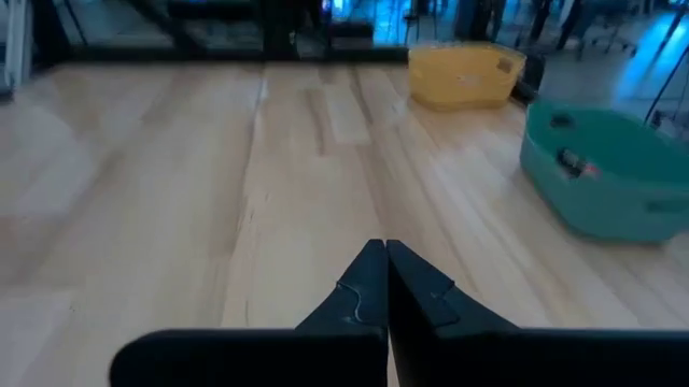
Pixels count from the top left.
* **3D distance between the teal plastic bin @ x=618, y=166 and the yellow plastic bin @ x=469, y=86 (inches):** 8.4
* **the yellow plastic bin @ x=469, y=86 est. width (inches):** 6.2
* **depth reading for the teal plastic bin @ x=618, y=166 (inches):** 13.4
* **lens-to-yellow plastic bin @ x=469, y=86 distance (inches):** 19.1
